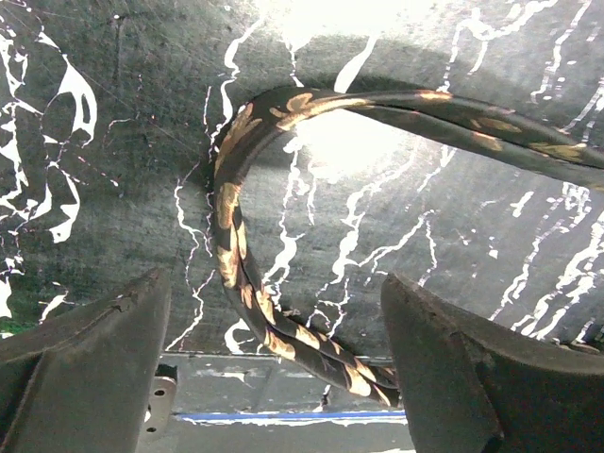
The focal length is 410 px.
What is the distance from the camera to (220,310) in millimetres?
224

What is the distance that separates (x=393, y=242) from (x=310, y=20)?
12.2 centimetres

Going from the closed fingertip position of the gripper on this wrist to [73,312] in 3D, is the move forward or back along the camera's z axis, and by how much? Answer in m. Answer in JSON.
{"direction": "back", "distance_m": 0.051}

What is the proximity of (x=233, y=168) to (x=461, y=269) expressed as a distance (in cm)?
17.0

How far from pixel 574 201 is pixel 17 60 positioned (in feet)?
0.925

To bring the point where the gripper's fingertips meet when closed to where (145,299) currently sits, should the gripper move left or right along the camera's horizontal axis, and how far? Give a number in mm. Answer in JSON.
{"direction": "left", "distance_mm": 37}

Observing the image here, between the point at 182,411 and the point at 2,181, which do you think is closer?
the point at 2,181

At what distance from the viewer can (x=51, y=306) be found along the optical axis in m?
0.195

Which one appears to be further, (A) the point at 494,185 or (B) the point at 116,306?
(A) the point at 494,185

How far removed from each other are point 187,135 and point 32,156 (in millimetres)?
61

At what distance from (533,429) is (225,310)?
18.0 centimetres

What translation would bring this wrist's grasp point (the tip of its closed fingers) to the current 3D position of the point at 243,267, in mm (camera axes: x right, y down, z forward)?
(-17, 0, 36)

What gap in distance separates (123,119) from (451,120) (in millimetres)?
133

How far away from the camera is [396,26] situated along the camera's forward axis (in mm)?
162

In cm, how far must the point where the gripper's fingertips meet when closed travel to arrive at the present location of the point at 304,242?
6.4

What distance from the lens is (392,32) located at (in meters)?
0.163

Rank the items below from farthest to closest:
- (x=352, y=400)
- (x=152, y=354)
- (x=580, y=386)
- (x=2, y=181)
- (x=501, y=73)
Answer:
(x=352, y=400)
(x=501, y=73)
(x=2, y=181)
(x=152, y=354)
(x=580, y=386)

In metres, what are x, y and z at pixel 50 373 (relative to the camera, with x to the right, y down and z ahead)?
(-0.046, 0.027, 0.071)

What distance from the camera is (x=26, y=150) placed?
0.152 metres

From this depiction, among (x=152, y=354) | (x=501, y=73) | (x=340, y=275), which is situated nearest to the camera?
(x=152, y=354)

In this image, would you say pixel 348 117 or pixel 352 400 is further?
pixel 352 400

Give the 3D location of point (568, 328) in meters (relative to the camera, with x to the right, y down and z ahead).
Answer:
(0.207, 0.080, 0.324)

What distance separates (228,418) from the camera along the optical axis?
285 millimetres

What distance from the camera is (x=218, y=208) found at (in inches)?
5.86

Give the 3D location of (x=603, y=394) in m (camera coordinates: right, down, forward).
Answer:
(0.036, 0.020, 0.050)

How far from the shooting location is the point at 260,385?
10.86 inches

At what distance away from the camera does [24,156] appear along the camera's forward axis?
0.502 feet
